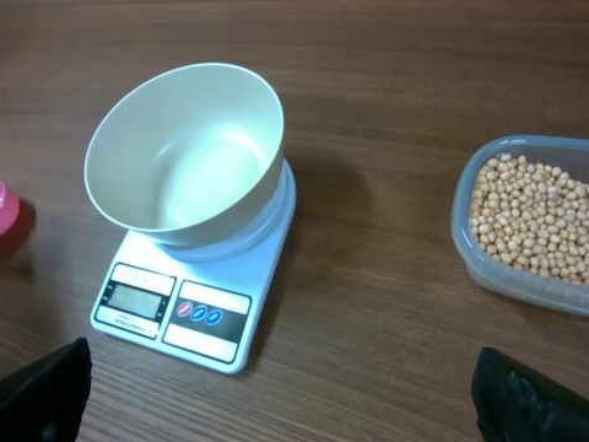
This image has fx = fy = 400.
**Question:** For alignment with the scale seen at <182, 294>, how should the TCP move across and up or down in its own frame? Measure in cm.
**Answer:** 8.8 cm to the left; 12.7 cm down

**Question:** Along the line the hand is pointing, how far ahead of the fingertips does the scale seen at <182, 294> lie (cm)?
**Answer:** 21.1 cm

